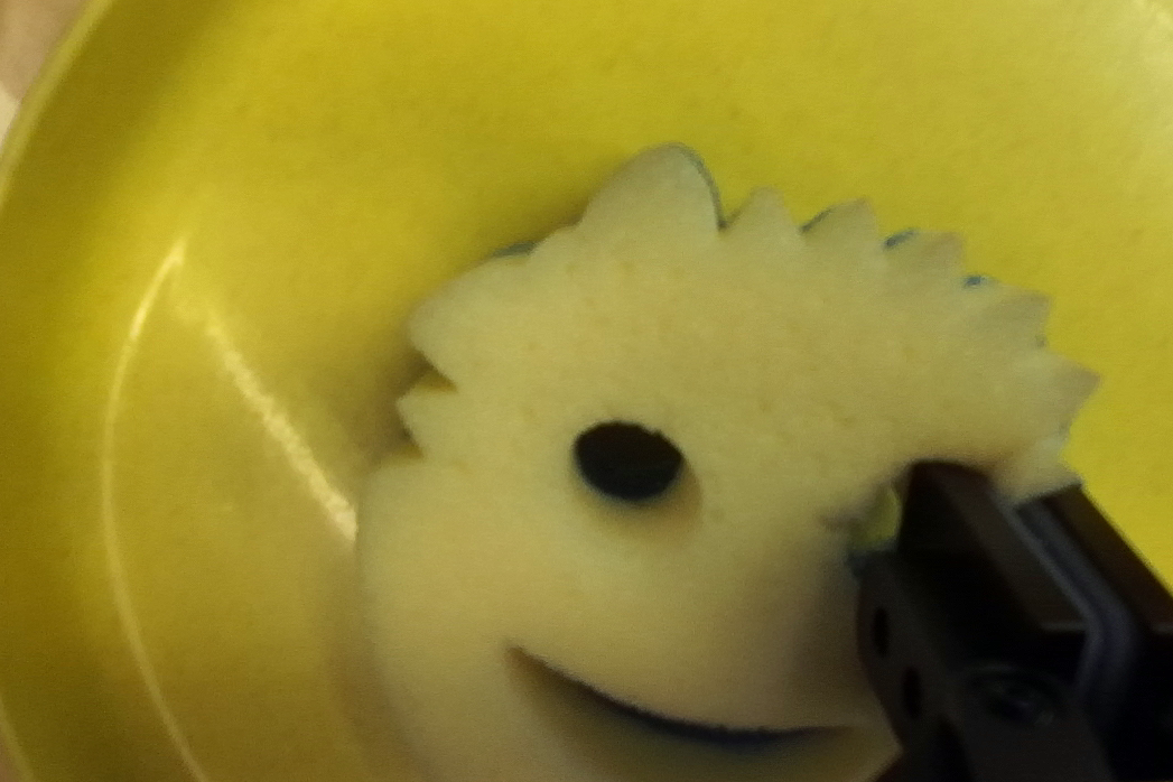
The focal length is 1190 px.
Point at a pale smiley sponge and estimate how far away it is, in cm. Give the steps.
Location: (681, 399)
Edges: (408, 332), (851, 624)
Size in pixels = √((851 - 408)² + (624 - 332)²) = 531 px
True size ≈ 6.9 cm
Distance = focal length × true size / size in pixels = 1190 × 6.9 / 531 = 15.5 cm
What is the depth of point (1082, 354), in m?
0.193
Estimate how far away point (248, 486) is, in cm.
19.9
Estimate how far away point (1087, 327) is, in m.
0.192
